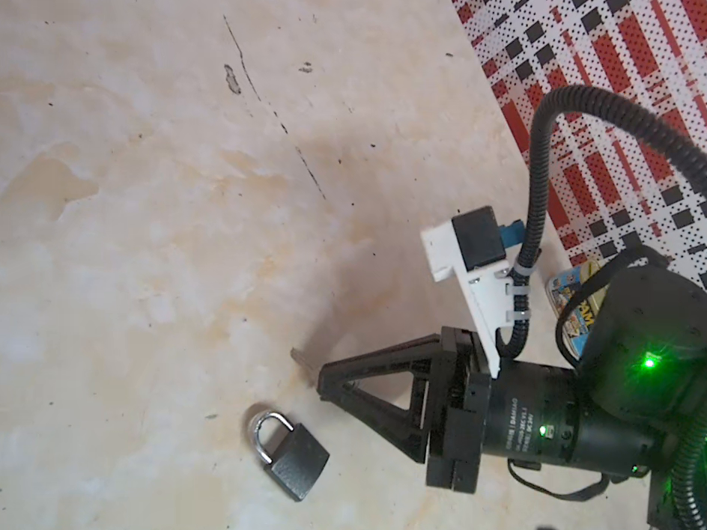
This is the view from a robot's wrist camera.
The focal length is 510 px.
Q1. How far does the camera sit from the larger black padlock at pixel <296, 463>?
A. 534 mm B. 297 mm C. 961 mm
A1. B

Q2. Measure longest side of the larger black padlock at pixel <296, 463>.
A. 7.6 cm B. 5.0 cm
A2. B

